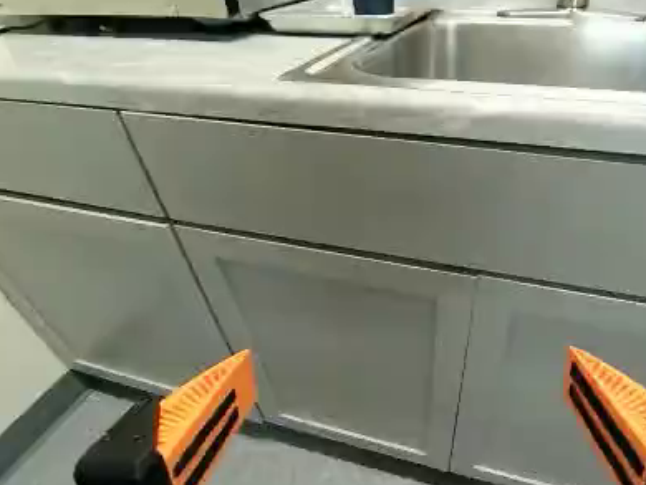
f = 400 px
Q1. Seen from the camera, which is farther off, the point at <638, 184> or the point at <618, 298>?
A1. the point at <618, 298>

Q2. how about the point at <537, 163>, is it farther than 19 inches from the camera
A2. no

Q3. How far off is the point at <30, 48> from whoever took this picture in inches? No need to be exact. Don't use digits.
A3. twenty-six inches

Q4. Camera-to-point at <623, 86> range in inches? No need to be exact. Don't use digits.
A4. twenty-four inches

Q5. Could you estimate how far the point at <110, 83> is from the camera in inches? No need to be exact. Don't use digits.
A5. twenty inches

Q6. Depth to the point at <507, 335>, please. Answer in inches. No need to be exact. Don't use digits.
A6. nineteen inches

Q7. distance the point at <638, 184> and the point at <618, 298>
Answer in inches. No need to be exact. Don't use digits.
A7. six inches

